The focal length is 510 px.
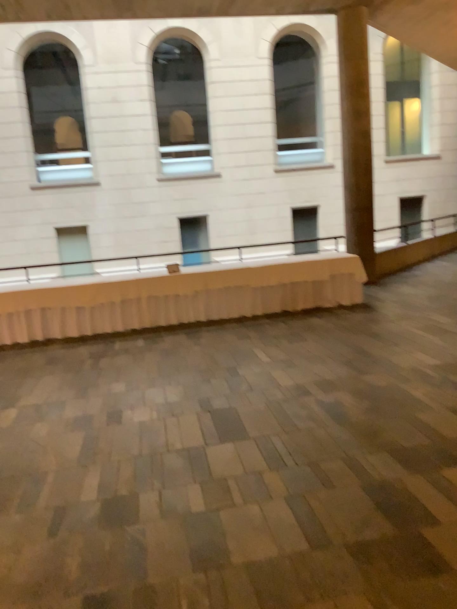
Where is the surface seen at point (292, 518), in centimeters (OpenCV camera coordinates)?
(33, 111, 255)

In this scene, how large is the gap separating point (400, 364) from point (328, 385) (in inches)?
33.3

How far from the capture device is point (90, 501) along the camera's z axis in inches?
113

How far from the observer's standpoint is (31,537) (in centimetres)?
258

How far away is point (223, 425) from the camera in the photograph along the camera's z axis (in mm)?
3764

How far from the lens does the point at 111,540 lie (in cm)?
250

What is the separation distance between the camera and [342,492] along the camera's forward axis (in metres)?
2.75

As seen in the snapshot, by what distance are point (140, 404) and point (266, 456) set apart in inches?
58.6

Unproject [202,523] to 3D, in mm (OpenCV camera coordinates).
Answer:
(-128, 1147, 2572)

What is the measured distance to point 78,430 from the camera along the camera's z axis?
12.8 feet

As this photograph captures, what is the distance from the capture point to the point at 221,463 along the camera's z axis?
3186 mm

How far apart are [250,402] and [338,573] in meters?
2.09

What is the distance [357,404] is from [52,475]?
2262 millimetres

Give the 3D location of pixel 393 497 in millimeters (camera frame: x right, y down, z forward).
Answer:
(871, 1051, 2666)

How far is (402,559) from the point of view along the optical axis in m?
2.19

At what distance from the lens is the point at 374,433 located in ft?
11.3
